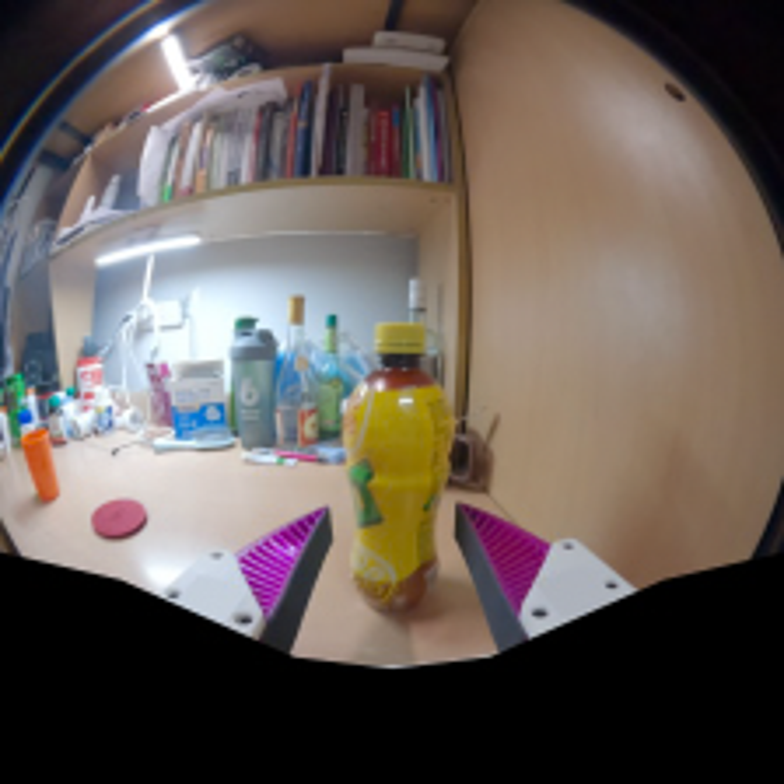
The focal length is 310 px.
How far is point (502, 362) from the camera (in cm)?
37.5
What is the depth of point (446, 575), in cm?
23.4
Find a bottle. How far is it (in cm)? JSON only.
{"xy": [397, 477], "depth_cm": 16.5}
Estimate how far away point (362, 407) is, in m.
0.17
